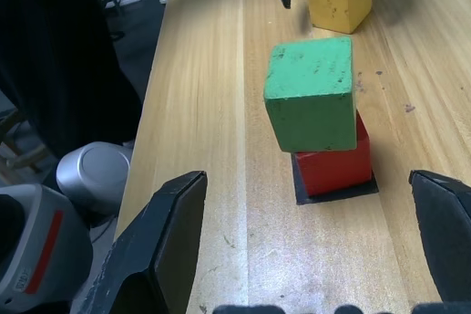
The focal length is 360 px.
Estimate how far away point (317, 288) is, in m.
0.190
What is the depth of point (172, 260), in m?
0.093
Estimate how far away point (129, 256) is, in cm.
8.4
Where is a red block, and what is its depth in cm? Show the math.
Position in the image: (327, 172)
Opposite edges: (298, 168), (369, 144)
Size in the image = √((369 − 298)² + (168 − 144)²) = 75 px
True size ≈ 4.1 cm
Distance = focal length × true size ÷ size in the image = 360 × 4.1 ÷ 75 = 19.7 cm
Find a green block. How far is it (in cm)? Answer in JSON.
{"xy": [309, 100], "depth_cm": 16.5}
